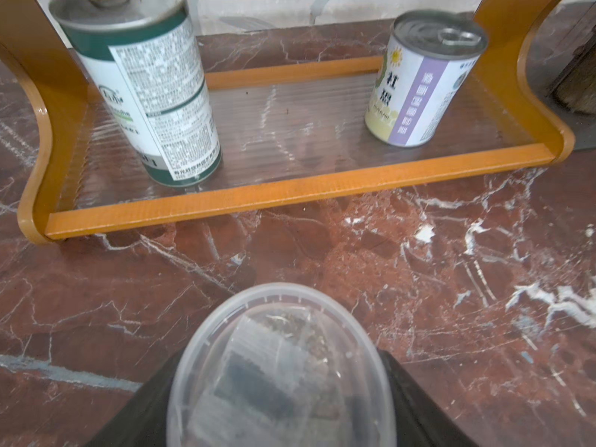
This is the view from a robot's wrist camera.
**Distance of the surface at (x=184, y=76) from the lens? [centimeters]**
It's about 15.7 centimeters away.

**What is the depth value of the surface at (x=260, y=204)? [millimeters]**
217 millimeters, roughly.

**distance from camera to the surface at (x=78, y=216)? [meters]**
Depth: 0.193 meters.

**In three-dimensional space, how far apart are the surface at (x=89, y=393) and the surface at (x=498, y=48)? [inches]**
The distance is about 19.6 inches.

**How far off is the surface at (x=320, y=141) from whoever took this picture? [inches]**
Around 11.2 inches.

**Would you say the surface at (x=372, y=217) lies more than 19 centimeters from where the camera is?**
Yes.

